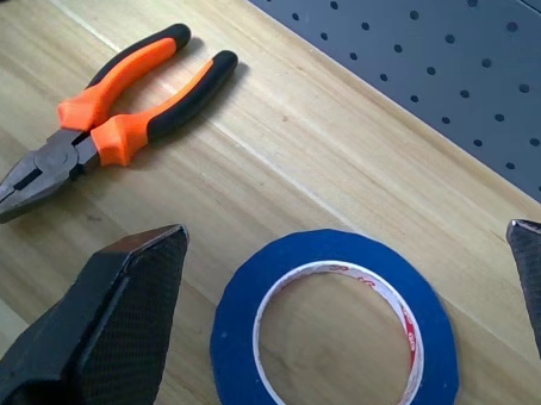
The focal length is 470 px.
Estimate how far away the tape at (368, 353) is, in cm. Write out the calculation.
Physical size ≈ 11.3 cm
Edges: (213, 369), (454, 345)
Apparent size = √((454 − 213)² + (369 − 345)²) = 242 px
Depth = focal length × physical size ÷ apparent size = 470 × 11.3 ÷ 242 = 21.9 cm
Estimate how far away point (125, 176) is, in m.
0.241
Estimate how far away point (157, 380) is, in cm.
8.3
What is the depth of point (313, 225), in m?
0.251
